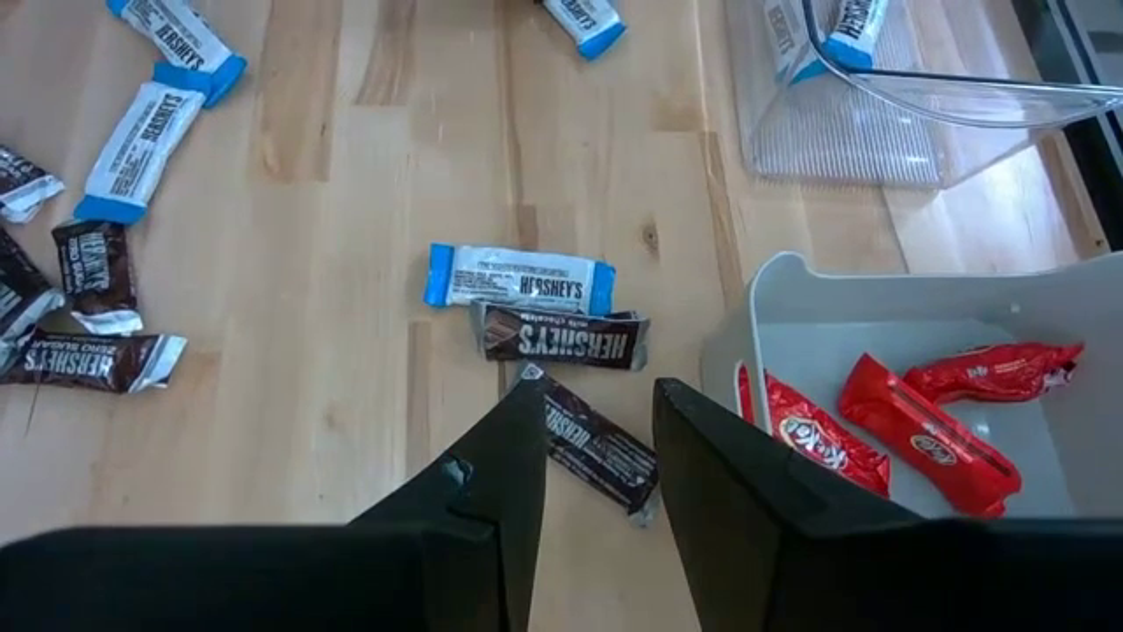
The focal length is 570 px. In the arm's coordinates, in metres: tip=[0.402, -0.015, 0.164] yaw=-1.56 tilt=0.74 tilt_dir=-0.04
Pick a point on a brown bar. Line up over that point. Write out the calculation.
Brown bar: pixel (597, 446)
Spot straight below the gripper: (564, 487)
Gap right in the picture ≈ 0.015 m
Gap up in the picture ≈ 0.018 m
Picture right, in the arm's axes = (cos(yaw), sin(yaw)) = (cos(-1.56), sin(-1.56)) = (0.011, -1.000)
Picture up, in the arm's axes = (-sin(yaw), cos(yaw)) = (1.000, 0.011)
Move = gap right · picture right + gap up · picture up = 0.015 · (0.011, -1.000) + 0.018 · (1.000, 0.011) = (0.018, -0.015) m
Target = tip + move = (0.402, -0.015) + (0.018, -0.015) = (0.420, -0.030) m
Distance to move = √(0.018² + (-0.015)²) = 0.023 m
Lined up to begin with (within 0.02 m)? 0.023 ≥ 0.02, so no
